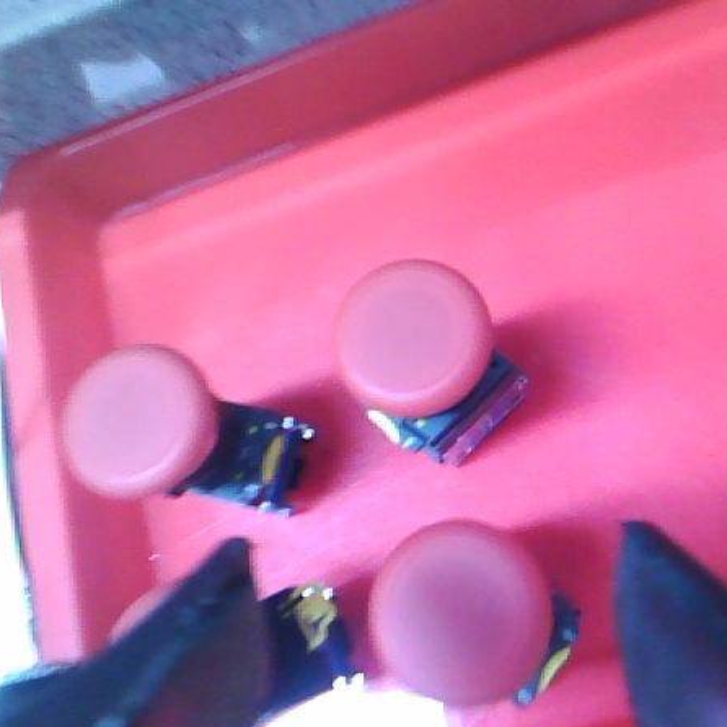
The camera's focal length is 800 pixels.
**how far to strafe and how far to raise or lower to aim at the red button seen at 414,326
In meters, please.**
Left 0.007 metres; up 0.016 metres.

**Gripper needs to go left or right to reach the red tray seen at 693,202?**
Right.

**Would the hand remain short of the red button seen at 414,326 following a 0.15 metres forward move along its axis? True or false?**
False.

